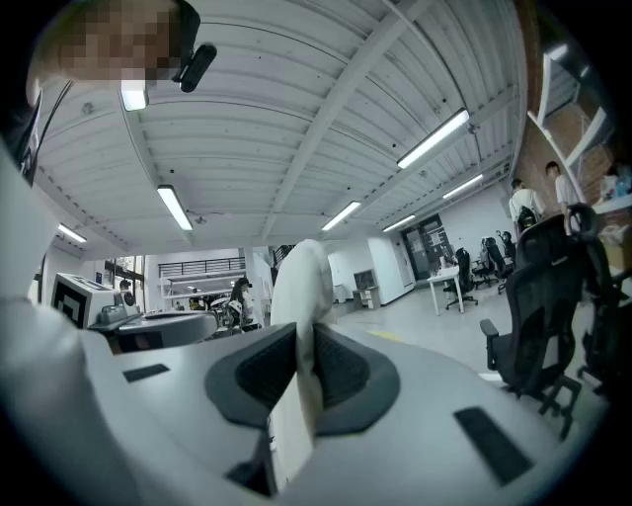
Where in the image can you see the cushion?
(302,282)

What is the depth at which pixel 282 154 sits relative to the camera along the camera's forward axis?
1770 millimetres

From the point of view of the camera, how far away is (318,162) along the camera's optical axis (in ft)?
6.67

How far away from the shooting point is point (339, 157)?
2.00 m

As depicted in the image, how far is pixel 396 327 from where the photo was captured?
2515mm

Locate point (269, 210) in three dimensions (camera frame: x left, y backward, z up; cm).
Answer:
(81.8, -300.6, 91.8)

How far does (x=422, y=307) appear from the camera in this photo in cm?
299.6

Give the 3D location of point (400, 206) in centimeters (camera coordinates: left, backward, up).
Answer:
(-283.0, -402.7, 146.1)

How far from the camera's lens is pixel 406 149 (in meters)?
1.89

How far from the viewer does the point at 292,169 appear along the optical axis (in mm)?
1956

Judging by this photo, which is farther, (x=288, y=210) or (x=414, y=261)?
(x=414, y=261)

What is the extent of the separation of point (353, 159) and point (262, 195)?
1.65m

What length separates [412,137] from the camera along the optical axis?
5.438 feet

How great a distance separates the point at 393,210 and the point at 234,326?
518.7cm

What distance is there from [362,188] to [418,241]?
11.009 ft

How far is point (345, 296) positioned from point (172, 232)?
18.807ft

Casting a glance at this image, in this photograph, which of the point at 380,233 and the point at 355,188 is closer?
the point at 355,188

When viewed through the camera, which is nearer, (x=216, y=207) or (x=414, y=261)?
(x=216, y=207)
